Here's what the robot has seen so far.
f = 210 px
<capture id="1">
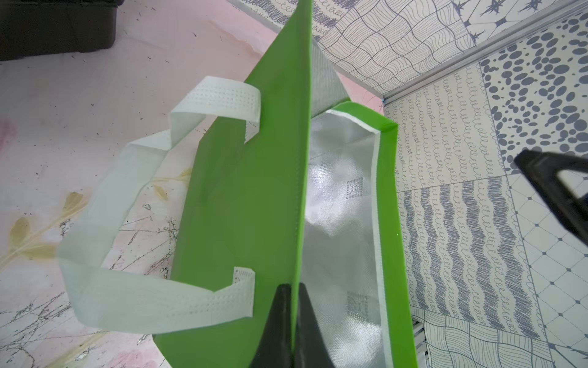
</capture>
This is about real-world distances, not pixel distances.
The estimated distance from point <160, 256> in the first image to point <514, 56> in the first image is 35.5 inches.
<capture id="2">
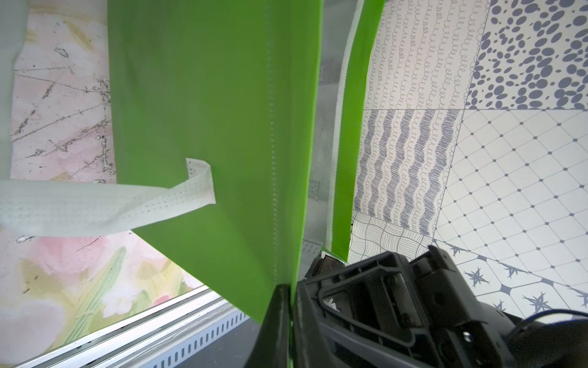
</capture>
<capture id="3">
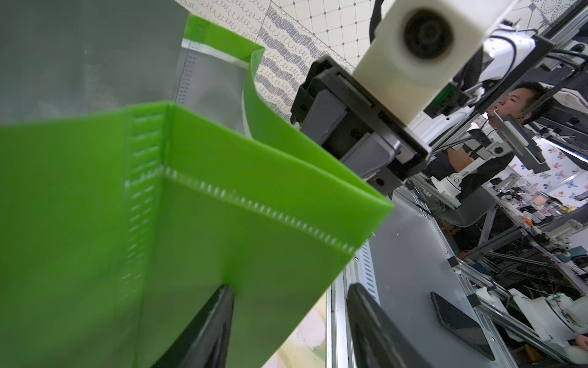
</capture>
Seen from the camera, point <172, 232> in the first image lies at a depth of 11.3 inches.
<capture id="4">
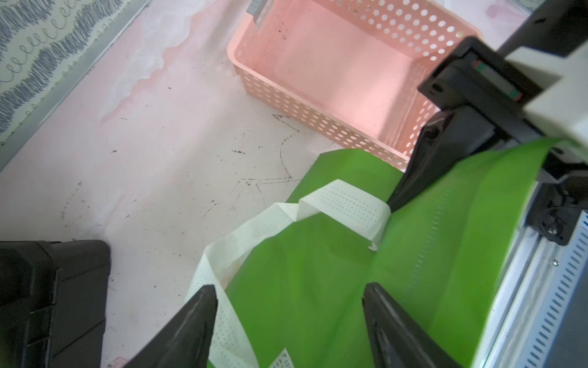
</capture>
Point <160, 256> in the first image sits 10.8 inches from the camera.
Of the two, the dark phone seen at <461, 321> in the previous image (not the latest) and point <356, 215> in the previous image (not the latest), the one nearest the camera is point <356, 215> in the previous image (not the latest).
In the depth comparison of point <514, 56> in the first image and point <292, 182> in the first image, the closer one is point <292, 182> in the first image.
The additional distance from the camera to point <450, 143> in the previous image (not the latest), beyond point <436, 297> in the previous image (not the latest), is 7.5 inches.
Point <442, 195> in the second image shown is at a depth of 23.8 inches.
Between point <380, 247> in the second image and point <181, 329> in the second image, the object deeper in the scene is point <380, 247> in the second image.
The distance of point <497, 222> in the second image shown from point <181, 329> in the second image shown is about 29.7 inches.
